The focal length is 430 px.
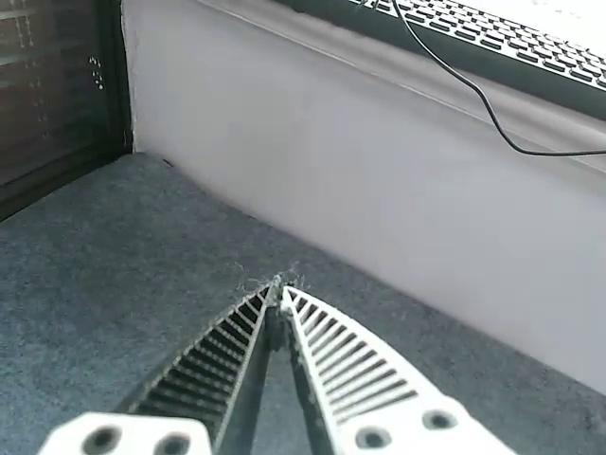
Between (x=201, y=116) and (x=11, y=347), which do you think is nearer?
(x=11, y=347)

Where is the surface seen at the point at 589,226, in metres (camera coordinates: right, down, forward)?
(0.251, -0.003, 0.376)

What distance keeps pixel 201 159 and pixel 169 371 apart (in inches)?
20.88

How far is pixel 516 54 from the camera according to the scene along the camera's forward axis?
1.046 feet

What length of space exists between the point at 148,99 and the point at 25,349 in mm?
343

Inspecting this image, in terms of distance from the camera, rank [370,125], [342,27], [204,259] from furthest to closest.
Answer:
[204,259] > [370,125] > [342,27]

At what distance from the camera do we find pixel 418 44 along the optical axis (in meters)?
0.34

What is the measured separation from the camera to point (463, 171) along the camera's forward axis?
40.7 centimetres

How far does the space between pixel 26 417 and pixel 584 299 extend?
1.702 ft

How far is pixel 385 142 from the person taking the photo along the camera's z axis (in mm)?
433

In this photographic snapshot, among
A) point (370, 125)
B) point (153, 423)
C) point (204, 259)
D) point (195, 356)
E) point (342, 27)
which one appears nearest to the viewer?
point (153, 423)

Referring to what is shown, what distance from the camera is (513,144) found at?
329 mm

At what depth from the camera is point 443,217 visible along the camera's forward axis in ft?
1.47

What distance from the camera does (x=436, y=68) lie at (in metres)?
0.35

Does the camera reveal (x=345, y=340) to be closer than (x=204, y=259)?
Yes

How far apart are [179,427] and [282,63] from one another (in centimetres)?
41.8

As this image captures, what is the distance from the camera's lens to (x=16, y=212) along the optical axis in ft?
1.66

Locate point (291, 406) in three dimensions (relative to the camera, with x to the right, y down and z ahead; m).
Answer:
(-0.011, 0.166, 0.403)

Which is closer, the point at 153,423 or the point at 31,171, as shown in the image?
the point at 153,423

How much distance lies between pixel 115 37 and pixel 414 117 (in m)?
0.39

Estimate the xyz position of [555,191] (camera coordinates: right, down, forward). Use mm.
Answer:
(219, -33, 372)

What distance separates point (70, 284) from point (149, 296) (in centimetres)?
8.0

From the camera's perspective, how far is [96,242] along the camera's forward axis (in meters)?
0.49
